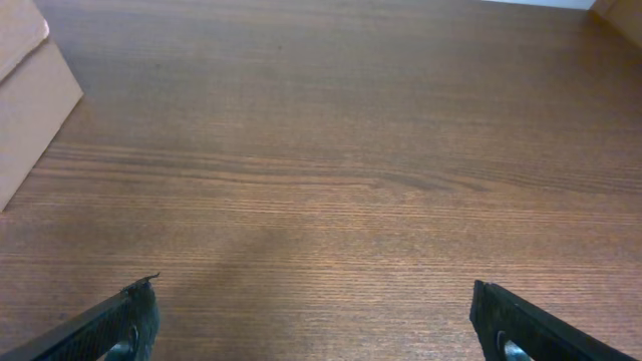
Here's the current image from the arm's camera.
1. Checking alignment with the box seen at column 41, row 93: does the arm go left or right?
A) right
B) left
B
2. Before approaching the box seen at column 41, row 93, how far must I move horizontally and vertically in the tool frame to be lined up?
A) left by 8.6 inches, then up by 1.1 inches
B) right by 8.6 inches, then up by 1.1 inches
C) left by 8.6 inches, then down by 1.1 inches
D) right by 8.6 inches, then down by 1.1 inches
A
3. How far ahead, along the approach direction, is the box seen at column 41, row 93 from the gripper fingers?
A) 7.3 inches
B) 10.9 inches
A
